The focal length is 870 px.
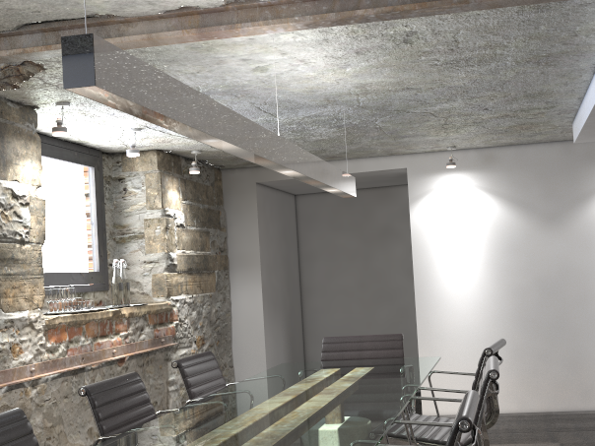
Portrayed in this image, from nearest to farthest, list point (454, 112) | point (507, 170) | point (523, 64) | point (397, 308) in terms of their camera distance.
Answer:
1. point (523, 64)
2. point (454, 112)
3. point (507, 170)
4. point (397, 308)

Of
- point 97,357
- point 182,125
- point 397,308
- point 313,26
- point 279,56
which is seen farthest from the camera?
point 397,308

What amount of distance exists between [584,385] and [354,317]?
254 centimetres

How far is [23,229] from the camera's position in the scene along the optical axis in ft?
14.4

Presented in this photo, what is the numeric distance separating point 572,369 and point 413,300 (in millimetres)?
2025

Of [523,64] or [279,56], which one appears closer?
[279,56]

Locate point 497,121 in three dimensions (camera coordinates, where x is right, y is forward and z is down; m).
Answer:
(1.34, 5.78, -0.68)

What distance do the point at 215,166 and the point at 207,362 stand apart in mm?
3219

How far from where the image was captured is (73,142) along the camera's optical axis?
227 inches

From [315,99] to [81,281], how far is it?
2.06 metres

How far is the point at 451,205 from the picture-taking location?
7.06 meters

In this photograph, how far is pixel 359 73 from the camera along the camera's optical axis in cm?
418

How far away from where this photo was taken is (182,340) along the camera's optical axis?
6336mm

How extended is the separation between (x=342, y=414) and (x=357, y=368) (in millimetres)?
1432

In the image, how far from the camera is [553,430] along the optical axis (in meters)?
6.04

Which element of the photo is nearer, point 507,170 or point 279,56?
point 279,56

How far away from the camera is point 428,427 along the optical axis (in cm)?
408

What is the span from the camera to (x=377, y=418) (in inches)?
114

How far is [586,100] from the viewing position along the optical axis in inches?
195

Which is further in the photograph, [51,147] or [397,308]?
[397,308]

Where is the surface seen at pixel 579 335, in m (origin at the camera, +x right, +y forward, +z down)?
(2.23, 6.77, 0.89)

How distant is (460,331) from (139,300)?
2575 millimetres

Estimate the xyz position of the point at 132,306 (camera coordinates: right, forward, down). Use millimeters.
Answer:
(-1037, 5575, 529)
